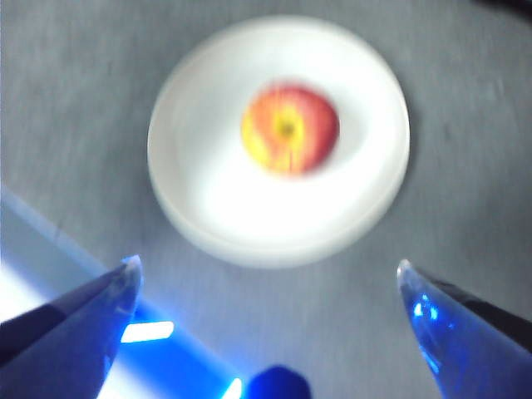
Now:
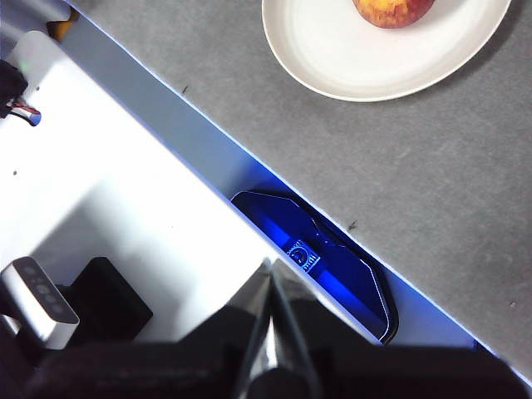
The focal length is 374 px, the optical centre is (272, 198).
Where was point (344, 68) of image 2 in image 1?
[245, 212]
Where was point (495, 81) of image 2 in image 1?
[399, 234]
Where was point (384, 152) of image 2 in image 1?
[293, 310]
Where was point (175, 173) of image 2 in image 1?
hidden
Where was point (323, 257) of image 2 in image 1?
hidden
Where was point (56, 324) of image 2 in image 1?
out of view
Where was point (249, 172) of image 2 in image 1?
hidden
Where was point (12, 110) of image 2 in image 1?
out of view
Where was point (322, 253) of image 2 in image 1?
hidden
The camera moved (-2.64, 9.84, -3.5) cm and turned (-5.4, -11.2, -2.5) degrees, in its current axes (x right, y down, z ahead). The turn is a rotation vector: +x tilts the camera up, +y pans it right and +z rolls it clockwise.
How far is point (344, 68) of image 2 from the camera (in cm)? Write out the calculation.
In image 1: (245, 212)
Lens distortion: small
Without the rotation = (245, 212) rotated by (5.4, 11.2, 2.5) degrees = (319, 177)
Disparity in y = 177 - 68 = 109 px
Pixels from centre = 177 - 198 = -21 px
Depth = (focal length * move down - pixels from centre * move ahead) / disparity = (374 * 9.84 - (-21) * (-3.5)) / 109 = (3680.16 - 73.5) / 109 = 3606.66 / 109 = 33.1 cm
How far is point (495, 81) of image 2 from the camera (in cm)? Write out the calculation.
In image 1: (399, 234)
Lens distortion: small
Without the rotation = (399, 234) rotated by (5.4, 11.2, 2.5) degrees = (485, 208)
Disparity in y = 208 - 81 = 127 px
Pixels from centre = 208 - 198 = 10 px
Depth = (focal length * move down - pixels from centre * move ahead) / disparity = (374 * 9.84 - 10 * (-3.5)) / 127 = (3680.16 - (-35)) / 127 = 3715.16 / 127 = 29.3 cm
